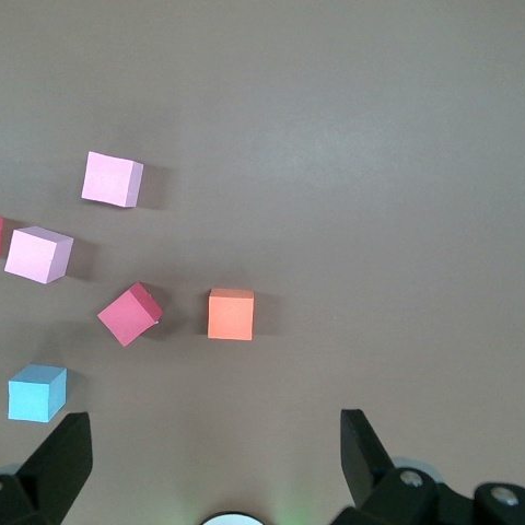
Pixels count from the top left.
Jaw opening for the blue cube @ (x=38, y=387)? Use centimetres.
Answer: 7.9 centimetres or so.
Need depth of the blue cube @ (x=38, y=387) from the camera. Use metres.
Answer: 0.597 metres, roughly.
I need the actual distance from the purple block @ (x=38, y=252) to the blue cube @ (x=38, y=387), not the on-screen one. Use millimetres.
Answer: Somewhere around 195 millimetres.
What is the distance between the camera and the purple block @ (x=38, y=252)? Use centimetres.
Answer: The depth is 56.9 centimetres.
